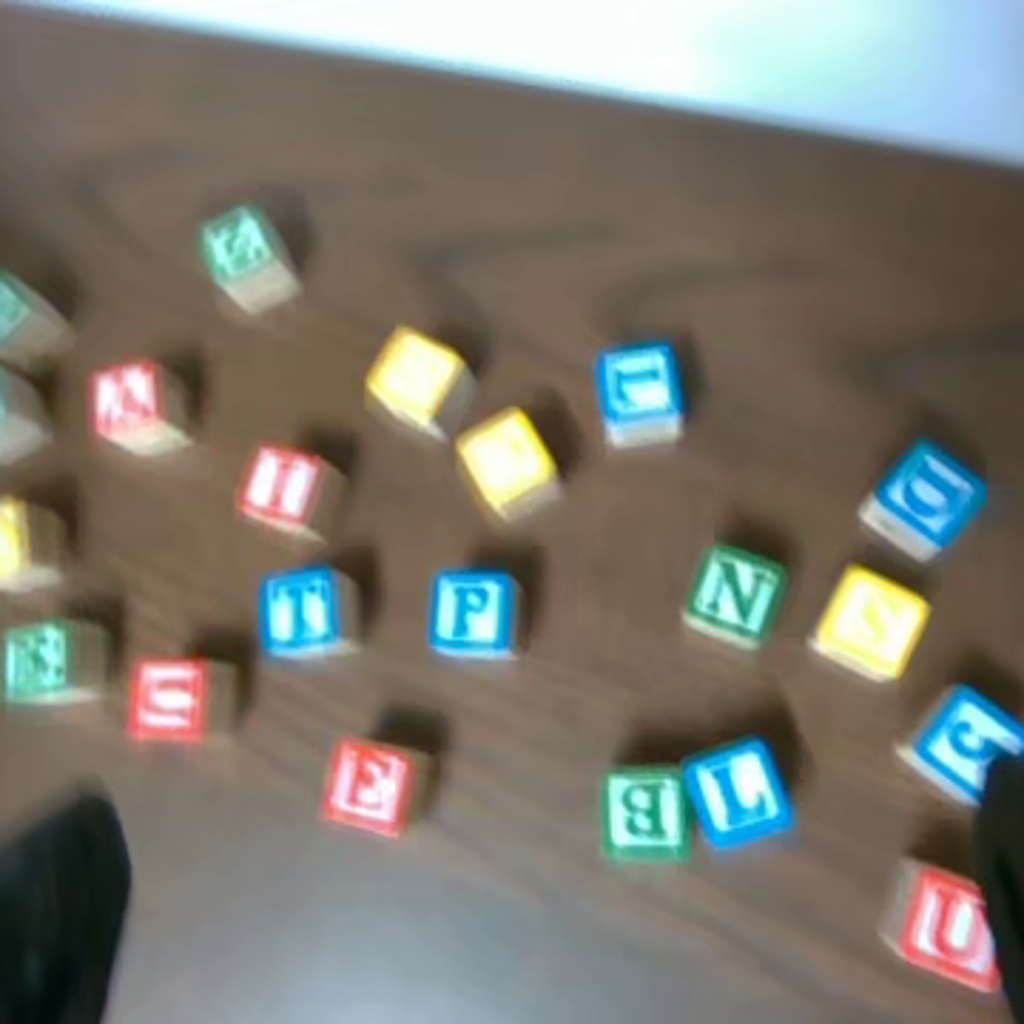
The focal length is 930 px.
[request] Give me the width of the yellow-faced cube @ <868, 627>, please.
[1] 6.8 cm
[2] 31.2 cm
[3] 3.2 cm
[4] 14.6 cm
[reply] 3
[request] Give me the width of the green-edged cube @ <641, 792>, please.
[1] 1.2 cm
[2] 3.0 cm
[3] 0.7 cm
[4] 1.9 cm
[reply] 2
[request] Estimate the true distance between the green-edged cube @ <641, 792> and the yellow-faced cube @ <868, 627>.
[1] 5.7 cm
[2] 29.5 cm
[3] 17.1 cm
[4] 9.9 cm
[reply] 4
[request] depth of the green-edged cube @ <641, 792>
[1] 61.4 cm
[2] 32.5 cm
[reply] 2
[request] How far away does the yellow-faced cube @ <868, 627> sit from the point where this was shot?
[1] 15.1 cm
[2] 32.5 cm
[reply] 2
